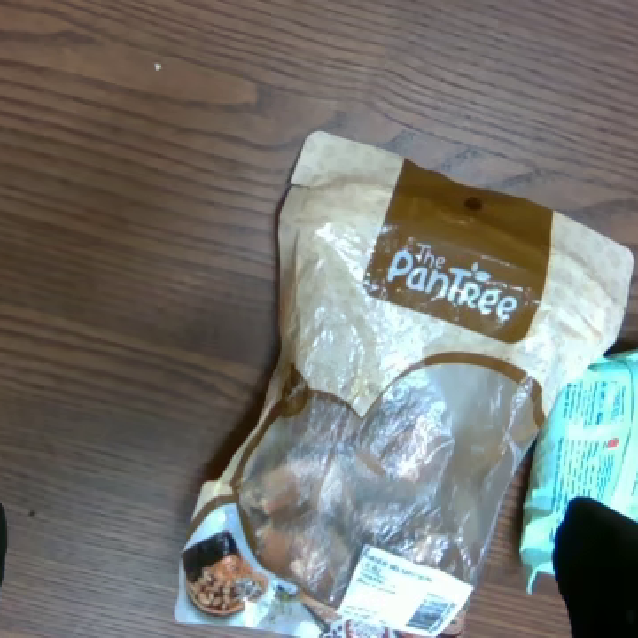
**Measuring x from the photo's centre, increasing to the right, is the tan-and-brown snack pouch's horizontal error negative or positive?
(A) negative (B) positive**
(B) positive

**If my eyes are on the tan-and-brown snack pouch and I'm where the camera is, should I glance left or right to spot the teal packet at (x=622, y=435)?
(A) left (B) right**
(B) right

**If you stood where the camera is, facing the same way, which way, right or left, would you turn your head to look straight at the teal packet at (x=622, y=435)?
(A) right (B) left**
(A) right

